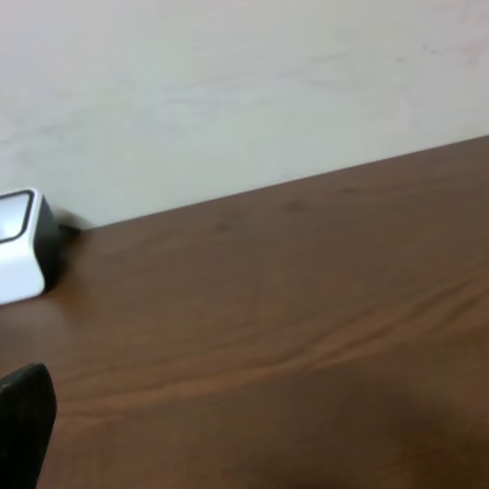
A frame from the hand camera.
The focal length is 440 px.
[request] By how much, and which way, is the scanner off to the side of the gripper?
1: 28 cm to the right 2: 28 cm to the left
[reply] 2
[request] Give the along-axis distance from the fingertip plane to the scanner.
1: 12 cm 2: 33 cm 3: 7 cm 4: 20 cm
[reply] 2
